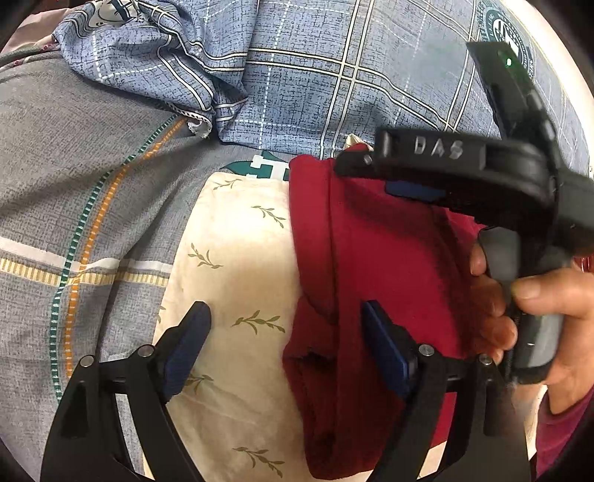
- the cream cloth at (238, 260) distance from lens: 0.136 m
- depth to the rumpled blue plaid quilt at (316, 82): 0.188 m
